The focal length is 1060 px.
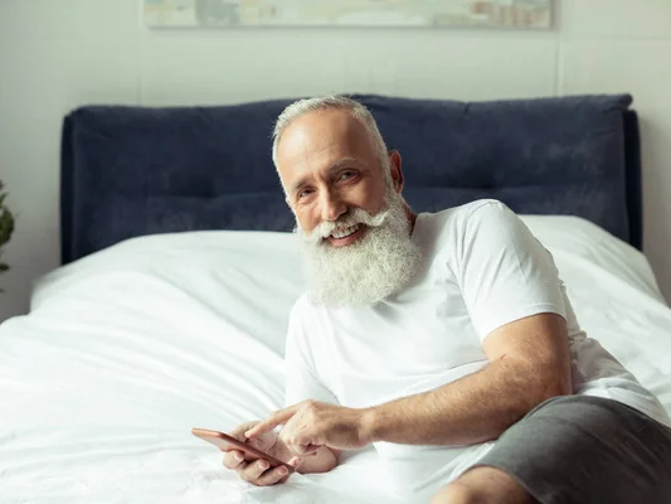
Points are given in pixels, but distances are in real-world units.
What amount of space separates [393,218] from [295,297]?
0.86m

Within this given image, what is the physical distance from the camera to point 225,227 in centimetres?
310

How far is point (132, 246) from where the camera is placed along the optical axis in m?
2.89

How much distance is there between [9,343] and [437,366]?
1266 millimetres

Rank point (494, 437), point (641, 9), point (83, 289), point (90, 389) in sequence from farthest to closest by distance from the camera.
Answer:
point (641, 9) > point (83, 289) > point (90, 389) > point (494, 437)

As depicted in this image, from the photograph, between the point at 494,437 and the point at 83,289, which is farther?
the point at 83,289

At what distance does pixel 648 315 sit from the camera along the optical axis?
2.53 meters

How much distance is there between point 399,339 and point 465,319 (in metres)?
0.11

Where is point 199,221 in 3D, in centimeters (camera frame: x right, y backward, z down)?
(-40, -311, -9)

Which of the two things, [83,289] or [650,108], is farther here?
[650,108]

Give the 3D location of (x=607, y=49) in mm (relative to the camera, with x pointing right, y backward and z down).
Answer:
(841, -3295, -625)

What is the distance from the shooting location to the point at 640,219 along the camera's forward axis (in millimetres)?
3248

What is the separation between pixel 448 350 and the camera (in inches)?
66.6

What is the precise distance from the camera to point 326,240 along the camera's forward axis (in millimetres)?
1828

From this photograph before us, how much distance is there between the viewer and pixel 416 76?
10.9ft

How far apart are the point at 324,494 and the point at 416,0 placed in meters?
1.96

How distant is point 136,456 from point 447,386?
65 centimetres

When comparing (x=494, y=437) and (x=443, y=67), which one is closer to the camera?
(x=494, y=437)

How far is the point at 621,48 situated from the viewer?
329 centimetres

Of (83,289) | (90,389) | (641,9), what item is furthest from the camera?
(641,9)

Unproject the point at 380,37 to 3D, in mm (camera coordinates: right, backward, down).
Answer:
(140, -3294, -664)

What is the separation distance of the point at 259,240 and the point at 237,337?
440mm

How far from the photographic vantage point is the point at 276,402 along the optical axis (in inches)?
86.6
